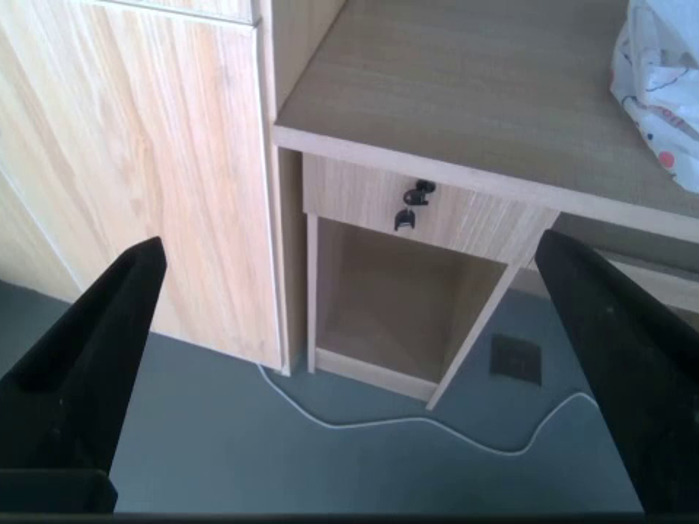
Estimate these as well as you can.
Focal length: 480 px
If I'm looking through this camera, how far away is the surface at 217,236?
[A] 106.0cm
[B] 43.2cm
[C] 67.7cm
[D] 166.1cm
C
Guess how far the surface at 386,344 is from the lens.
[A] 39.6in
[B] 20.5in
A
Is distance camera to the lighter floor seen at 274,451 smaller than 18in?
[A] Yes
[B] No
B
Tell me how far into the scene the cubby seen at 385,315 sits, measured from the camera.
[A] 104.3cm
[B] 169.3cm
A
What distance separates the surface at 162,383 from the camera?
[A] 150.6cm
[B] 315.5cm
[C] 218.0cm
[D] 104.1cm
D
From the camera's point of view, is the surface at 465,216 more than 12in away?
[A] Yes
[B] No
A
